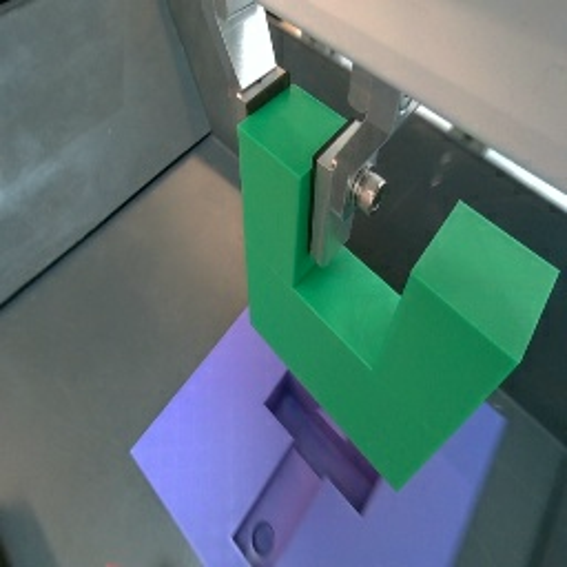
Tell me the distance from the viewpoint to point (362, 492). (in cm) ~31.1 cm
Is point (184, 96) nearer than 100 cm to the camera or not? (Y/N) Y
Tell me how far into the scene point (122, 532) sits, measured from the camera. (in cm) ~30.8 cm
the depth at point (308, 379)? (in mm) ~174 mm
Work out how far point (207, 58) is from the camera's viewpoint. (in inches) ~19.1 in
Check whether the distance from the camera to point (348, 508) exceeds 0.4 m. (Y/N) N
